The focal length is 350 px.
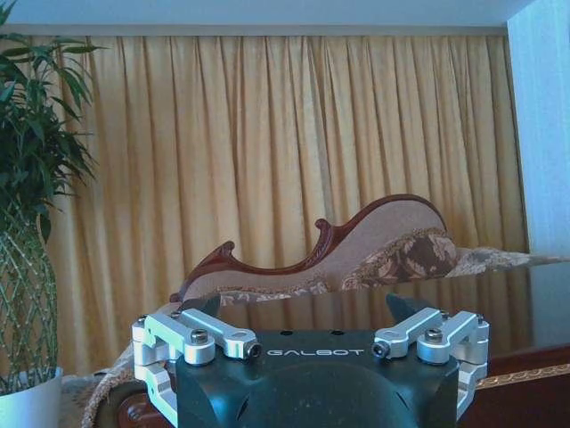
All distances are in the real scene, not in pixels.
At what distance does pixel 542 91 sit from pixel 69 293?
11.029 feet

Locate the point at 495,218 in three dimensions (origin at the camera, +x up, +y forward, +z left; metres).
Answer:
(0.003, 2.901, -1.740)

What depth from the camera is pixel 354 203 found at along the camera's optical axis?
2.683 m

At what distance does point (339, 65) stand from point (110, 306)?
7.815 ft

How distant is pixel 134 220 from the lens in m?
2.401

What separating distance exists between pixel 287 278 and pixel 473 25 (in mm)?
2291

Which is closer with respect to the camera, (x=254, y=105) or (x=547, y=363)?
(x=547, y=363)

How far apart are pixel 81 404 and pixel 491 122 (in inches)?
140.74

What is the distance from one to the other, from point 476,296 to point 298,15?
215.3 cm

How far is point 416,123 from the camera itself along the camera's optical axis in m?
2.782

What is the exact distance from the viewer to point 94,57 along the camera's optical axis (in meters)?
2.349

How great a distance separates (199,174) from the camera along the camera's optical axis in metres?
2.497

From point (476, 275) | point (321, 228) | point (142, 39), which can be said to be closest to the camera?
point (476, 275)

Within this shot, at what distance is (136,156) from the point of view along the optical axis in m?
2.409

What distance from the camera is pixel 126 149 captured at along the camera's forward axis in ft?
7.865

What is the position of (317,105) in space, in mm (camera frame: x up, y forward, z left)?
(844, 2630, -234)

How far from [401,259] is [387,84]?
5.182 ft

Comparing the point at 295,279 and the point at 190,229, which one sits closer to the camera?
the point at 295,279

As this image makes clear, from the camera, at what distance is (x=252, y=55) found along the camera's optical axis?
2.568 m

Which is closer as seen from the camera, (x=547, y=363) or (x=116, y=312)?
(x=547, y=363)

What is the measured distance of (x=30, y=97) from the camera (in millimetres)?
1757

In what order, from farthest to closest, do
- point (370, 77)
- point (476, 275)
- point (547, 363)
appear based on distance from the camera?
point (370, 77), point (476, 275), point (547, 363)

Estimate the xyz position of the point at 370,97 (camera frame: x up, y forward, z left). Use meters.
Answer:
(0.947, 2.748, -0.664)
